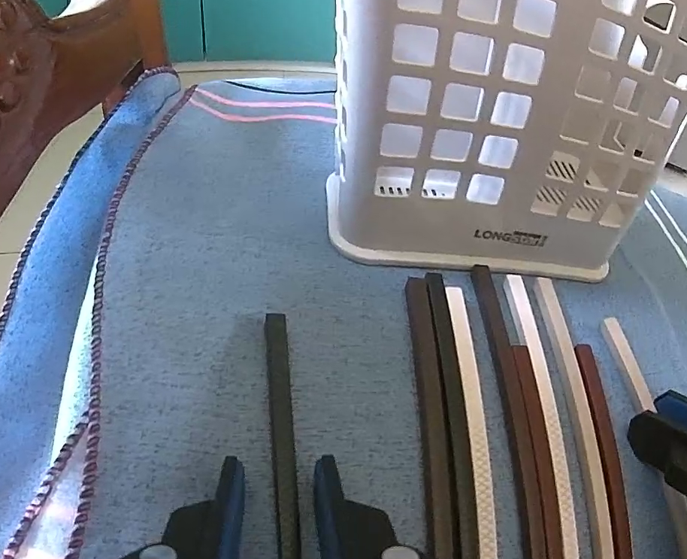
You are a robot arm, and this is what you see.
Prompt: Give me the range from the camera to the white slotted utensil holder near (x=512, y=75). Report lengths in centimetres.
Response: 13.9cm

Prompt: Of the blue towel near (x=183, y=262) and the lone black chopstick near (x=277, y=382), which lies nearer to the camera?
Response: the lone black chopstick

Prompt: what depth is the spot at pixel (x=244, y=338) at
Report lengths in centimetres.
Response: 15.5cm

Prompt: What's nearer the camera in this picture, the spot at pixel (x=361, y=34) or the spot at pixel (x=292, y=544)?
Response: the spot at pixel (x=292, y=544)

